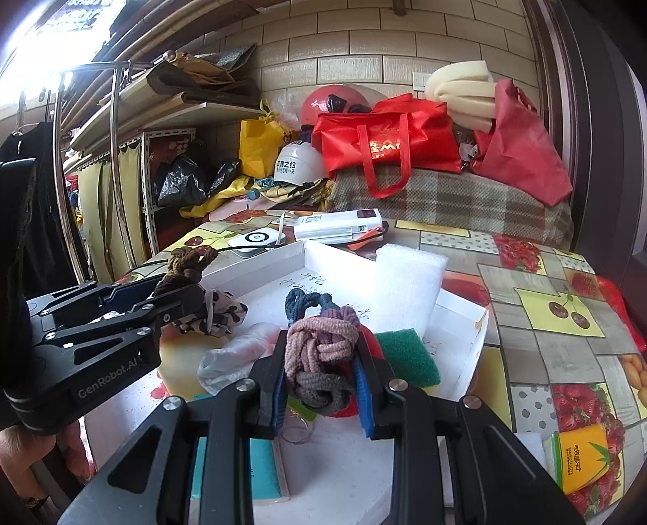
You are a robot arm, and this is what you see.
the spot at pixel (190, 213) depth	962 mm.
the white board at (344, 477) distance to camera	112 mm.
point-to-point distance the spotted cloth at (218, 311)–the white board at (344, 477)	147 mm.
camera proximity the spot at pixel (157, 240) vs the spotted cloth at (218, 311)	The spotted cloth at (218, 311).
the spot at pixel (431, 185) z distance from camera	573 mm.
the spot at pixel (285, 455) camera range	126 mm.
measured depth of the spot at pixel (124, 188)	772 mm.
greater camera distance (the spot at pixel (352, 457), the spot at pixel (367, 164))	The spot at pixel (367, 164).
